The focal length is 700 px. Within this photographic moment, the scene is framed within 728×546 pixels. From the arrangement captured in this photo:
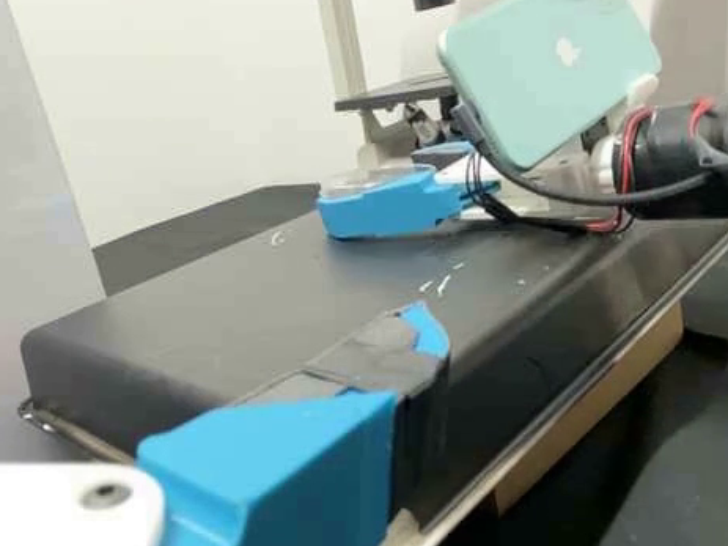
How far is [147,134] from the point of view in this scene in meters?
1.197

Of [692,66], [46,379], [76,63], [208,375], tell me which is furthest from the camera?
[76,63]

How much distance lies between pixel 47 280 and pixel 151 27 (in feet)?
2.959

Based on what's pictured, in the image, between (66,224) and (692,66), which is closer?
(66,224)

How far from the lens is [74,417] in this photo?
1.183ft

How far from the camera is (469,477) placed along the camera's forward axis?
25.4 cm

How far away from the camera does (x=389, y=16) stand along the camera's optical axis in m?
1.010

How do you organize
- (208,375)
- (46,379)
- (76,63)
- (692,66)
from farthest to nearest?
(76,63)
(692,66)
(46,379)
(208,375)

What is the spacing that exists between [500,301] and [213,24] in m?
1.127

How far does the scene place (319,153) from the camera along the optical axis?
1199mm

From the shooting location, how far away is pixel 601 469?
366 millimetres

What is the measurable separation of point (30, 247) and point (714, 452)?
1.257ft

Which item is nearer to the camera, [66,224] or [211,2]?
[66,224]

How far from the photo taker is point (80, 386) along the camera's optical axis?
0.349 metres

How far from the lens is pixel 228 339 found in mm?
324

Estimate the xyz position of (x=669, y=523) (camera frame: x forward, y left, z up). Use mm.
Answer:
(324, -132, -109)

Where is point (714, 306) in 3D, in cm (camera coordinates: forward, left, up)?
(50.3, -23.8, -2.2)

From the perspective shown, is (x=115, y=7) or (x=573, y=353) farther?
(x=115, y=7)

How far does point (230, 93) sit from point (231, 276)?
0.957 metres

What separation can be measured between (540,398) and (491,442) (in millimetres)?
36

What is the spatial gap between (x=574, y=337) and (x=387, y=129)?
0.519m

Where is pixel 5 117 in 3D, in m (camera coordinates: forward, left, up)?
(0.394, 0.207, 0.090)

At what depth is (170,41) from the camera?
3.992ft
